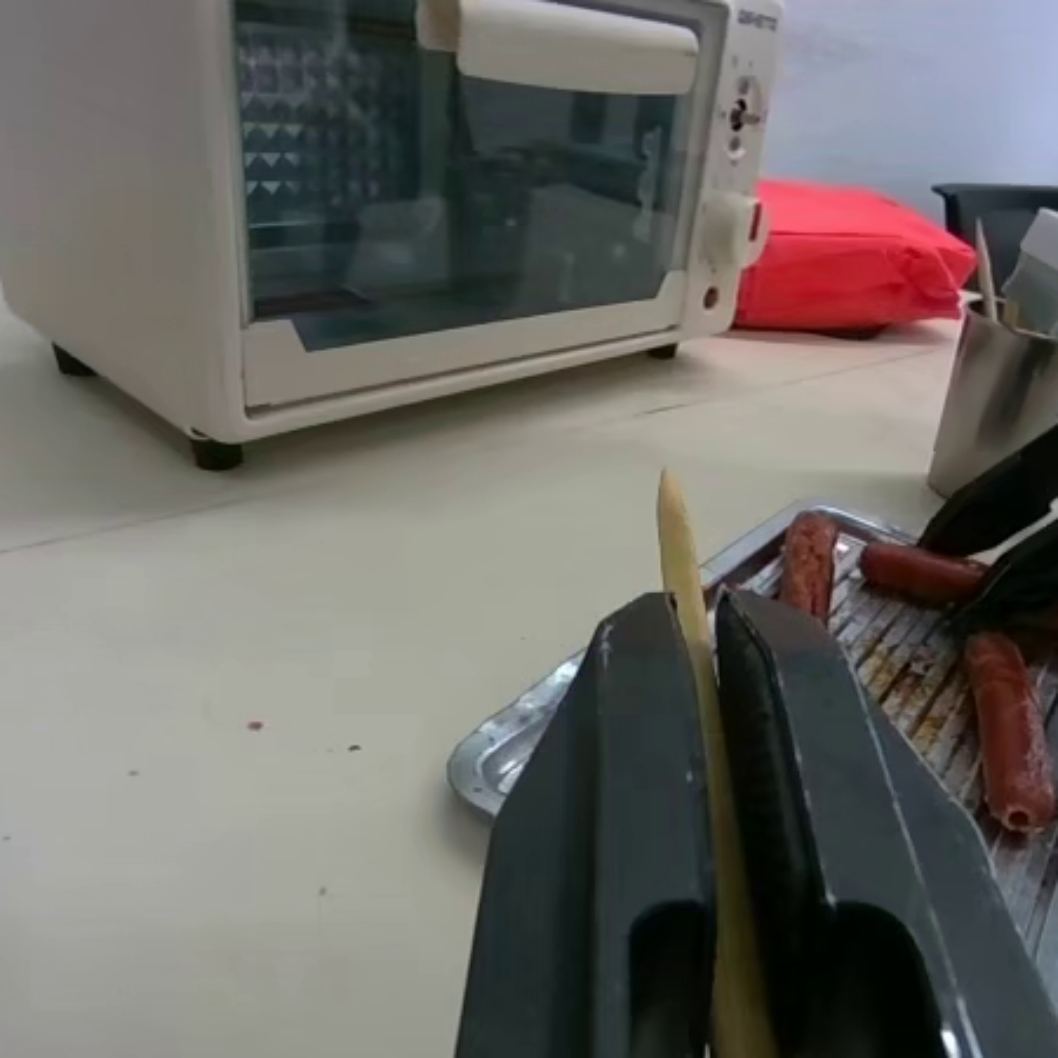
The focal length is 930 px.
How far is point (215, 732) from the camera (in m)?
0.232
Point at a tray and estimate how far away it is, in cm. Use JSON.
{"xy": [901, 647], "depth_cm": 30.7}
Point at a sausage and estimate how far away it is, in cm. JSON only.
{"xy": [1012, 734], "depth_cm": 25.0}
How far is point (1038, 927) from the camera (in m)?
0.207
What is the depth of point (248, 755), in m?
0.225
